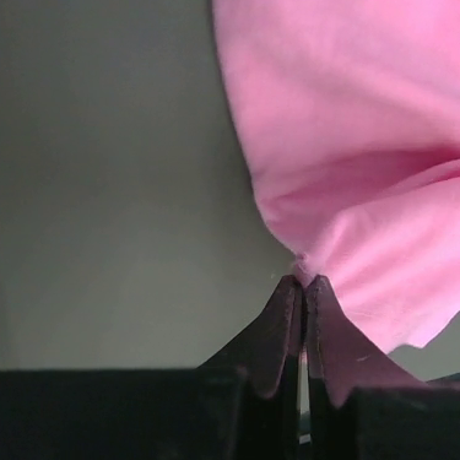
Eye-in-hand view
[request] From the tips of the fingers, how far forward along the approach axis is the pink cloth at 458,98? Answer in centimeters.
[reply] 10.0 cm
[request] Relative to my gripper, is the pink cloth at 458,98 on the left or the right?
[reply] Right
